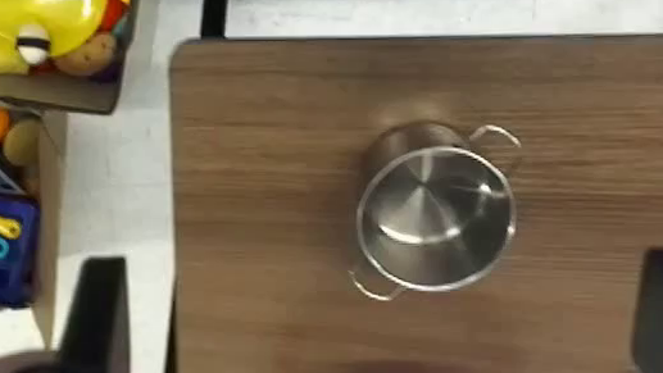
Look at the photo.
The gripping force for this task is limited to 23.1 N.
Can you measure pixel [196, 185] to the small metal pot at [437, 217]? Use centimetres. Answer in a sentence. The small metal pot at [437, 217] lies at a distance from pixel [196, 185] of about 17.2 cm.
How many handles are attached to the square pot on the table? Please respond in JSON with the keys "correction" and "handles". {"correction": "The pot is round, not square.", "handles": 2}
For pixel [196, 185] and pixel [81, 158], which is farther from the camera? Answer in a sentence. Between pixel [81, 158] and pixel [196, 185], the one that lies farther from the camera is pixel [81, 158].
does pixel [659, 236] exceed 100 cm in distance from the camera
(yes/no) no
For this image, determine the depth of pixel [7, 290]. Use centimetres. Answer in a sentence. The picture puts pixel [7, 290] at a depth of 136.0 cm.
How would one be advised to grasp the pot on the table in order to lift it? It would be advisable to grip the pot firmly by its rim or one of its loop handles and to keep it level while lifting.
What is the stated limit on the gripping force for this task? The gripping force is limited to 23.1 N.
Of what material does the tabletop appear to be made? The tabletop appears to be made of wood or a wood-effect laminate.
